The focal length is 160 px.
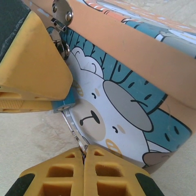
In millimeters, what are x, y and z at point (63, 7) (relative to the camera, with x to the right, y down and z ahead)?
(-18, -47, 82)

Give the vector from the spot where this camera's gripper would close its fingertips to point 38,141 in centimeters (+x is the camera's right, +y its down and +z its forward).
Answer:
(-5.9, 1.6, 8.2)

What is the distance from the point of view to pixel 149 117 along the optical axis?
0.224 feet

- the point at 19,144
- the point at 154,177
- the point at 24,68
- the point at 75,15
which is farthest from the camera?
the point at 19,144

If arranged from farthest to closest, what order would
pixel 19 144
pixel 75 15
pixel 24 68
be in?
pixel 19 144 > pixel 75 15 > pixel 24 68

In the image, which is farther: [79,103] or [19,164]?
[19,164]

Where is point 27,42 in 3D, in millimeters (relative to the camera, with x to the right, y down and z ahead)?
(-26, -21, 57)

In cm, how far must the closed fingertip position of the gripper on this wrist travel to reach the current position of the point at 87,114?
2.4

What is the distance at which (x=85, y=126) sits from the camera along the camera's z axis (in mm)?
97

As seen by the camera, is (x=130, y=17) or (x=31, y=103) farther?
(x=31, y=103)

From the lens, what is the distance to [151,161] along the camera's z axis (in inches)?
2.94

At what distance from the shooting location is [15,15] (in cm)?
5.7

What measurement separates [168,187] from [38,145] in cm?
13.3

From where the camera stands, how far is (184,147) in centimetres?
16.3

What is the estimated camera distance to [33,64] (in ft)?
0.201

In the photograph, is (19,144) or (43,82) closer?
(43,82)

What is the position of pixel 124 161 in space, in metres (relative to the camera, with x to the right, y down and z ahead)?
(0.012, 0.029, 0.075)

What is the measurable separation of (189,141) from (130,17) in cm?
14.5

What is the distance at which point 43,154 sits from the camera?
0.548 ft

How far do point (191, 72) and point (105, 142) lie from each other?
5.4cm

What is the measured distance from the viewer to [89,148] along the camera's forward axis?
0.088 m

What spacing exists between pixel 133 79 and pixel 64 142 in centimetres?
13.0

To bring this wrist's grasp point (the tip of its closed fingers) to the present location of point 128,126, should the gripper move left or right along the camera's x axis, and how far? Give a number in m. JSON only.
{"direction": "right", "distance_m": 0.022}

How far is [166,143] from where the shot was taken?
68 mm

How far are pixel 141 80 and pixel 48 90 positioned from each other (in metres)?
0.040

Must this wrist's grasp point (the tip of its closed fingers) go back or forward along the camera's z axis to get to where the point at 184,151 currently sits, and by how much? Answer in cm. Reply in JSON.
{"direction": "forward", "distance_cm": 6.8}

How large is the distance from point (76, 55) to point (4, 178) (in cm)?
15.1
